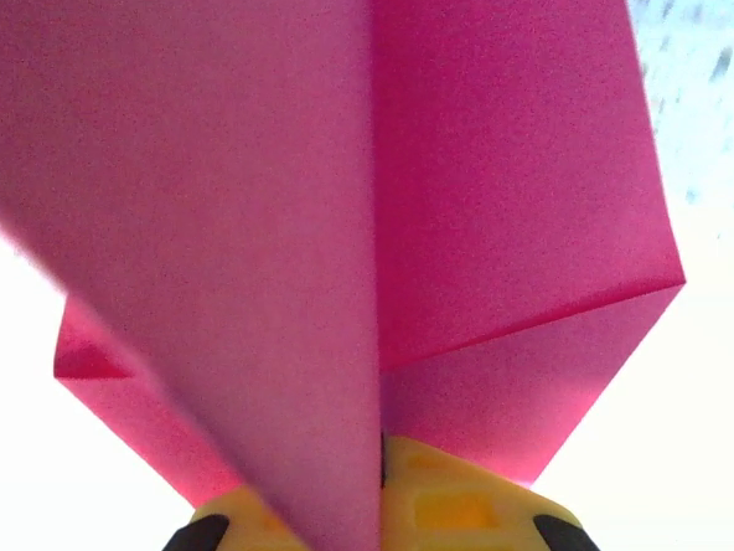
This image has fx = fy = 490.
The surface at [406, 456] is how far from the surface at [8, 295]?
12.8 centimetres.
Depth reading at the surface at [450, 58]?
8.3 centimetres.
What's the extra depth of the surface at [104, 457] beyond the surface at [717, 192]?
5.0 centimetres.
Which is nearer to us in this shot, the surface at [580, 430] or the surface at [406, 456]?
The surface at [406, 456].
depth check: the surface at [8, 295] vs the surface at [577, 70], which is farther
The surface at [8, 295].
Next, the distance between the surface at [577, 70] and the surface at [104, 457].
16.5 centimetres.
